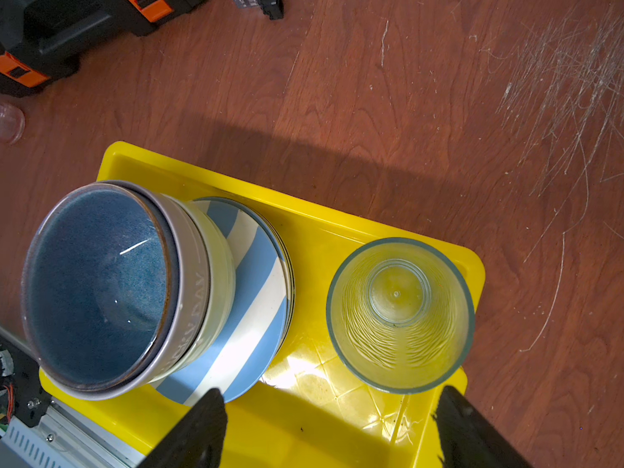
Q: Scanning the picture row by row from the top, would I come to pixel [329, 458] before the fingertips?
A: no
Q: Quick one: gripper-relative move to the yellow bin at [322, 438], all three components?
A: 0.6 centimeters left, 22.8 centimeters down, 12.2 centimeters forward
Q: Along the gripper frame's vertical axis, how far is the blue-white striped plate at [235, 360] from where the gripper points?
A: 14.6 centimeters down
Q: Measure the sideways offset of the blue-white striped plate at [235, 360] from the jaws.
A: 9.5 centimeters left
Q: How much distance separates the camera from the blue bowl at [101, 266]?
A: about 26.2 centimeters
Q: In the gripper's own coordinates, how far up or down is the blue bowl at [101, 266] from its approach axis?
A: 4.9 centimeters down
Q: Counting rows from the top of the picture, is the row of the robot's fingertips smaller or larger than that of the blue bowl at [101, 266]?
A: larger
